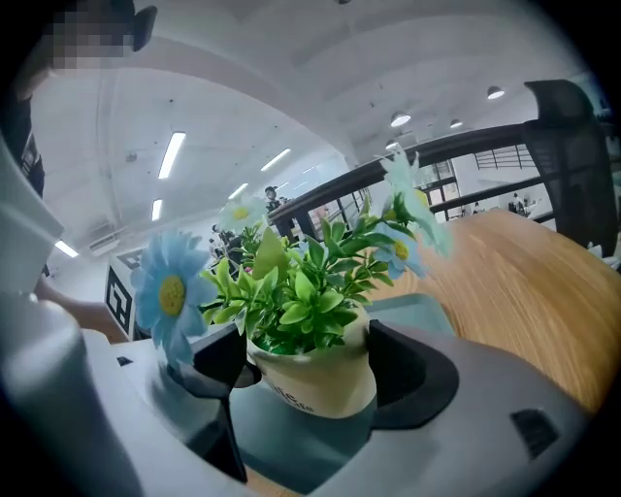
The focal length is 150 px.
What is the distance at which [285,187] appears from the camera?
5295 millimetres

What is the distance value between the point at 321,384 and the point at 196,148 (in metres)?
4.52

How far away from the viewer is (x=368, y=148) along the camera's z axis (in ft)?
16.69

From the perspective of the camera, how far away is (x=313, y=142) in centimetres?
408.9

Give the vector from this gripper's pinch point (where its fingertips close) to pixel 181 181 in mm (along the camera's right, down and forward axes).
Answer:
(-3836, -2163, 3315)

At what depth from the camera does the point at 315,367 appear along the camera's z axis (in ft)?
0.28

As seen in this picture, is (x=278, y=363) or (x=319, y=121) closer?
(x=278, y=363)

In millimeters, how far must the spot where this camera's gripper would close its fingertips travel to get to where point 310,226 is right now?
630

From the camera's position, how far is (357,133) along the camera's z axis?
4.52 meters

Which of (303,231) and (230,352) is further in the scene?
(303,231)

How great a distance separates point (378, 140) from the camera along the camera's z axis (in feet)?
15.41

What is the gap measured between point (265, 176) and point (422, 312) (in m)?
6.25

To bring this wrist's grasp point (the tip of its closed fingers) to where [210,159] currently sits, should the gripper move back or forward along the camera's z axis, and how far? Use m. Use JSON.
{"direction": "forward", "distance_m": 3.261}

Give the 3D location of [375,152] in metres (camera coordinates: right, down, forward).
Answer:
(2.760, -4.019, 5.121)

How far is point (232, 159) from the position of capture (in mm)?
3984

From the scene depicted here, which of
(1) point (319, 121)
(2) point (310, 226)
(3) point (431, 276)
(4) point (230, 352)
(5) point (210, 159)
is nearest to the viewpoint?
(4) point (230, 352)

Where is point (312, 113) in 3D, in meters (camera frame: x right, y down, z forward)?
(0.072, -2.041, 1.720)

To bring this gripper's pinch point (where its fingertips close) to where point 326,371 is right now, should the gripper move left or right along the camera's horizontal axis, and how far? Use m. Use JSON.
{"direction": "right", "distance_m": 0.020}

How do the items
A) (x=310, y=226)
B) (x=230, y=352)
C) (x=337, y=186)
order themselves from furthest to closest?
(x=310, y=226), (x=337, y=186), (x=230, y=352)

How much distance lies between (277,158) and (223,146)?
5.172 feet

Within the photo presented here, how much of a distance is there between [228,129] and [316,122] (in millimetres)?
2282

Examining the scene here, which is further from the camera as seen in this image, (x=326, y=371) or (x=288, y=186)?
(x=288, y=186)

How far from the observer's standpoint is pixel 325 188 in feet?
1.92

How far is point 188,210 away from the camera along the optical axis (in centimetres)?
474.7

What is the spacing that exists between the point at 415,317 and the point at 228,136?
14.981 feet

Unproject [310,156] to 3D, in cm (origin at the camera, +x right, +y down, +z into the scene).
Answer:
(9.8, -317.5, 450.7)

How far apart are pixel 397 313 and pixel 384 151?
6917mm
